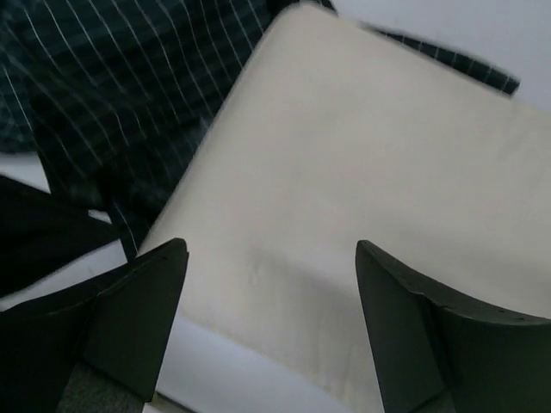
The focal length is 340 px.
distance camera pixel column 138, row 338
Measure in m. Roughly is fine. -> 0.10 m
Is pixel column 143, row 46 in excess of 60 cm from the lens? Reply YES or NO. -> NO
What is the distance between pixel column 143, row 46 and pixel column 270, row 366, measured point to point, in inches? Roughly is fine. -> 14 in
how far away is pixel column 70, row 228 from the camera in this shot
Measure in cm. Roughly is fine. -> 21 cm
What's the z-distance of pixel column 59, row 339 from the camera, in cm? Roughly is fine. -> 7 cm
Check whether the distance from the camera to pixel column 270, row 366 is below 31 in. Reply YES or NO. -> YES
